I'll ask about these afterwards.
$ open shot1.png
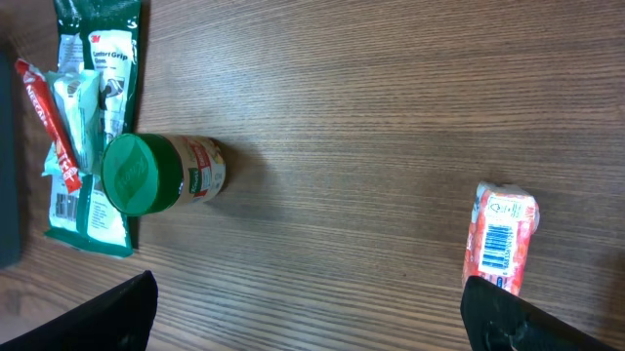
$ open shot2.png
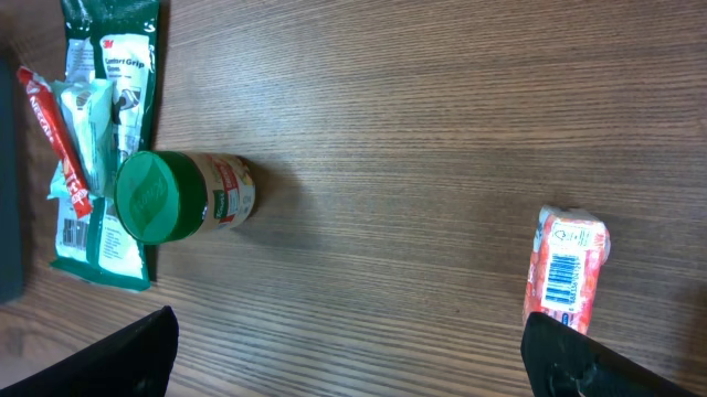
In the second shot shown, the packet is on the right.
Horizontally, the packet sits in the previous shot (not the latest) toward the right.
